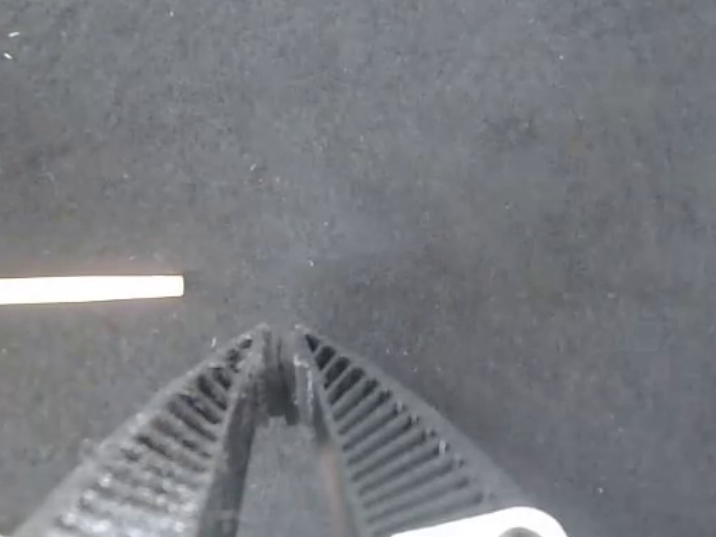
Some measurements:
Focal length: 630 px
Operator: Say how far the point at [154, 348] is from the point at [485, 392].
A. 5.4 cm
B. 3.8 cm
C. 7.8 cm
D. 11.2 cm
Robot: C
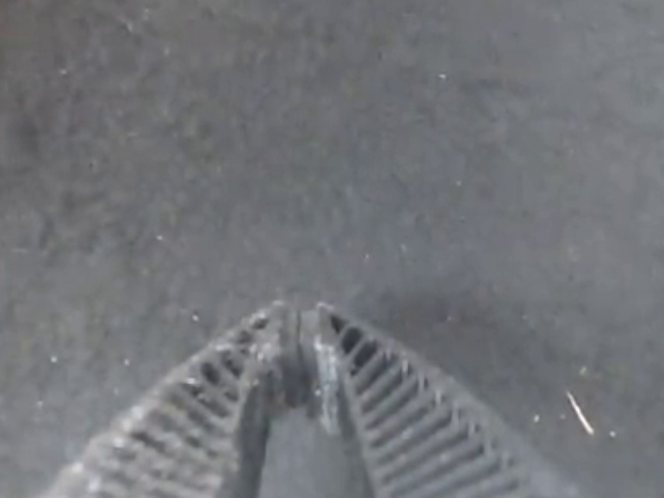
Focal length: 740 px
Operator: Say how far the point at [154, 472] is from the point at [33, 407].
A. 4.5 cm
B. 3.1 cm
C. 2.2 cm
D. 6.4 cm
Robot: D
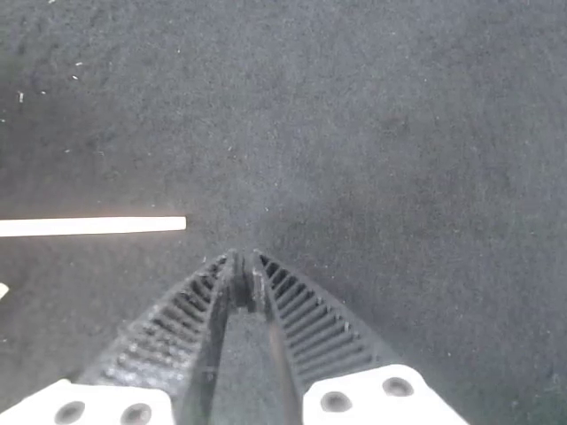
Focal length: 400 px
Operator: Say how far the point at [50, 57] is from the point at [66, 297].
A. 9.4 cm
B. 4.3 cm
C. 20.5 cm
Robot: A
